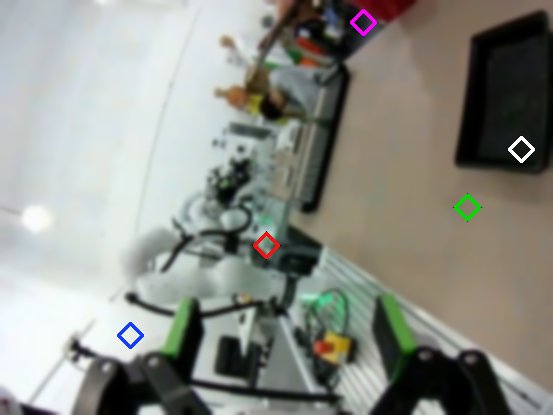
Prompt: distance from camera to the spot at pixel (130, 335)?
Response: 3.5 metres

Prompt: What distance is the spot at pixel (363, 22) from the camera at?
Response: 3.3 metres

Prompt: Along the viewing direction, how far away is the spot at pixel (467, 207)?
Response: 0.3 metres

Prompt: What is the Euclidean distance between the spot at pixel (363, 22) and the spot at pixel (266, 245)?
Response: 3.2 metres

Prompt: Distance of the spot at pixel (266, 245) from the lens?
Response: 2.2 metres

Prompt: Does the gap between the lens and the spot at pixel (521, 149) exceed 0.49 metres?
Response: no

